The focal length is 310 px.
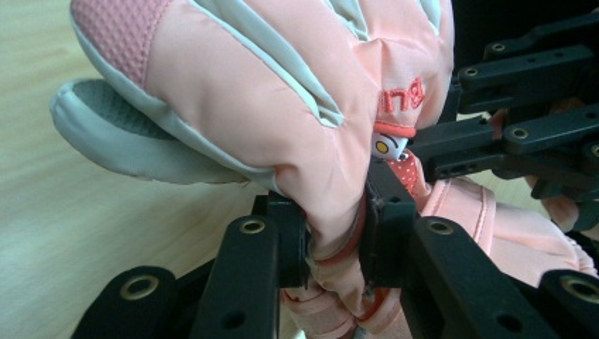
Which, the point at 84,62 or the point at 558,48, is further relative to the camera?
the point at 84,62

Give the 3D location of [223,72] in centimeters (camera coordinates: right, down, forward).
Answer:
(-1.6, -2.1, 6.6)

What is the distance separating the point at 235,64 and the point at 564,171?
10.9 centimetres

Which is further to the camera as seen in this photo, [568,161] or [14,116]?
[14,116]

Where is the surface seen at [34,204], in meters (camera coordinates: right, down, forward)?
(-0.146, 0.019, 0.167)

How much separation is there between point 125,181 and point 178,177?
0.13m

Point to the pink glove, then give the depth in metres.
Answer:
[283, 127], 0.071 metres

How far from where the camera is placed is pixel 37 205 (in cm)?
16.7

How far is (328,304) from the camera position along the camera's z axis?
0.12 metres

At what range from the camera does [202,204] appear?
8.07 inches

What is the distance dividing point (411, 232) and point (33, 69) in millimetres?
250

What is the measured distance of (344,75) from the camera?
0.246 ft

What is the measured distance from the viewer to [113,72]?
65 millimetres

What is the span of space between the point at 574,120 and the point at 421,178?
0.06 m

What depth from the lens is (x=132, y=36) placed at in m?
0.06

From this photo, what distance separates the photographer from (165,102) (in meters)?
0.07

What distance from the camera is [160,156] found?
81mm

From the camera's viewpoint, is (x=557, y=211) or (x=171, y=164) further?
(x=557, y=211)
